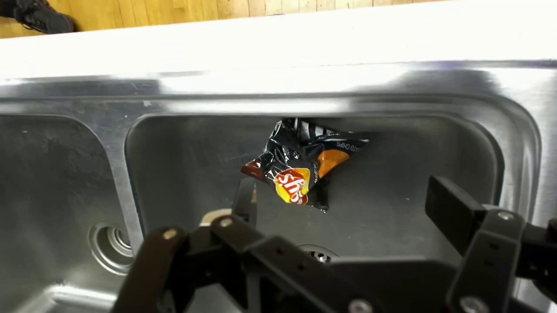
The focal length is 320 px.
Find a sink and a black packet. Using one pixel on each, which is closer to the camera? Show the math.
Sink: at (391, 107), depth: about 25.2 cm
Black packet: at (301, 161), depth: about 38.4 cm
Depths: 25.2 < 38.4
Answer: sink
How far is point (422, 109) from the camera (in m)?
0.247
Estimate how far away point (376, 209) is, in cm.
42.2
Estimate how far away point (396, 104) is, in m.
0.250
